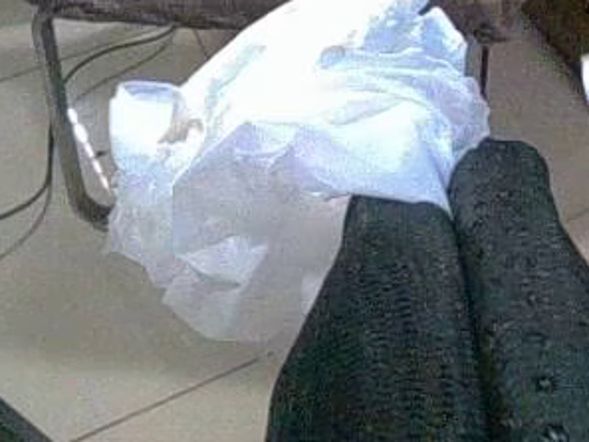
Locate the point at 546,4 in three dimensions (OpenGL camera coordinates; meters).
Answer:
(0.323, 0.275, -0.996)

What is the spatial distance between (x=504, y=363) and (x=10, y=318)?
0.903 meters

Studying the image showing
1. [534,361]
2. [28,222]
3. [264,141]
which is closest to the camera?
[534,361]

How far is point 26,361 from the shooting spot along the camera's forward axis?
880 millimetres

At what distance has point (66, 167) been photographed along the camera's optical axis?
86.6cm

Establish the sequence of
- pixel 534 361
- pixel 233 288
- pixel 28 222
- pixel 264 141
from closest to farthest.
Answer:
pixel 534 361 → pixel 264 141 → pixel 233 288 → pixel 28 222

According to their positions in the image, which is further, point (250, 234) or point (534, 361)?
point (250, 234)

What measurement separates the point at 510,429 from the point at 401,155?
0.133ft

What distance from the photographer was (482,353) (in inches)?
2.56

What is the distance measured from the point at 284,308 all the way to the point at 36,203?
0.905 m

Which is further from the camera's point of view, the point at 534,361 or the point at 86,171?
the point at 86,171

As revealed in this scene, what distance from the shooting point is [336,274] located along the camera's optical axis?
0.250 ft

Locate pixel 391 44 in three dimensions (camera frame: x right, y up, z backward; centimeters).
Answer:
(1.4, 2.4, -11.0)

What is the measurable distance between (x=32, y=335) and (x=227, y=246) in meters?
0.825

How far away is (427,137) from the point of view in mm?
96

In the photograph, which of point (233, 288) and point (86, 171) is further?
point (86, 171)

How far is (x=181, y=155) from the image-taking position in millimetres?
120

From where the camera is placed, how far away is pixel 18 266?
0.938 meters

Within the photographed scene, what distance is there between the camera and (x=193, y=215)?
11.8cm

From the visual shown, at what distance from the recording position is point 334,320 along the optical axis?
0.069 metres

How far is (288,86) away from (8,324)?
85.9 cm

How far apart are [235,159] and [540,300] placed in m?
0.051

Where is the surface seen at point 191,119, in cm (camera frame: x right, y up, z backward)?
(-1.4, 1.4, -11.7)
